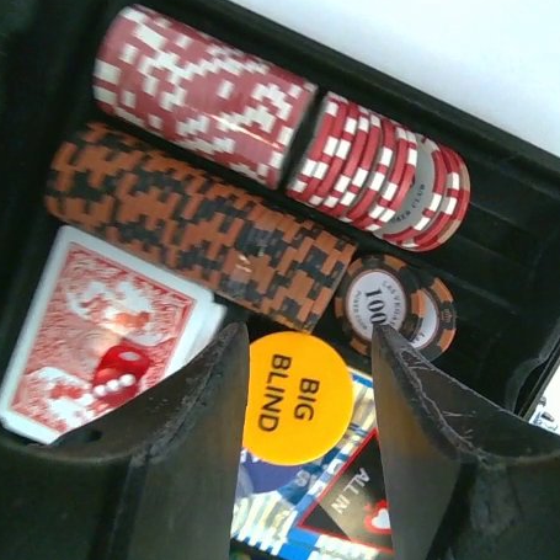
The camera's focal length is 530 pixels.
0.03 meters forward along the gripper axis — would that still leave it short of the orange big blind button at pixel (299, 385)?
No
